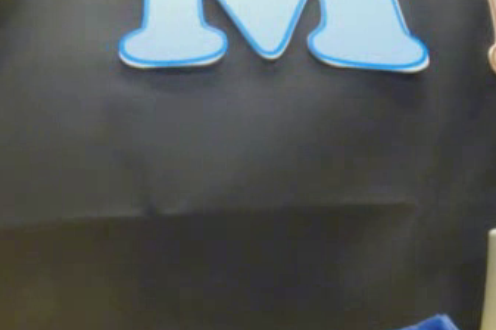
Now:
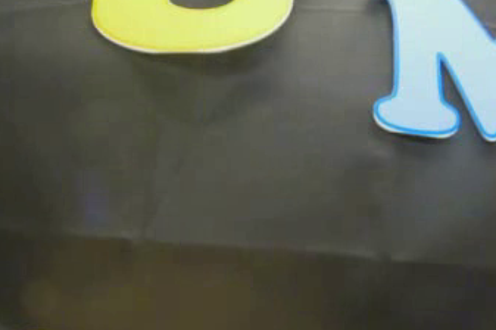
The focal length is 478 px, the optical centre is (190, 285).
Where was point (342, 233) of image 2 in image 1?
[98, 195]
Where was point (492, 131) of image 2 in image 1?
[271, 48]
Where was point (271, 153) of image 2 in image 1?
[8, 120]
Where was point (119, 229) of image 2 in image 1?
out of view
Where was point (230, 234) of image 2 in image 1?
out of view
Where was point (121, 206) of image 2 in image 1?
out of view
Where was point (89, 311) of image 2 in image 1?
out of view
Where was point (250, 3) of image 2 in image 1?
out of view
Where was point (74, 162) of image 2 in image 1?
out of view
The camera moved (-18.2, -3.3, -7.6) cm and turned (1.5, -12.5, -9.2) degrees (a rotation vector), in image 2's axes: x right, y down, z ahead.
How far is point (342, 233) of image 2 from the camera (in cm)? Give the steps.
Match in image 1: (98, 195)
Lens distortion: too large to triangulate
Depth ≈ 65.0 cm
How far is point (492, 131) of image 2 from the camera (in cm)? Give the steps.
Match in image 1: (271, 48)
Lens distortion: too large to triangulate
Depth ≈ 57.1 cm
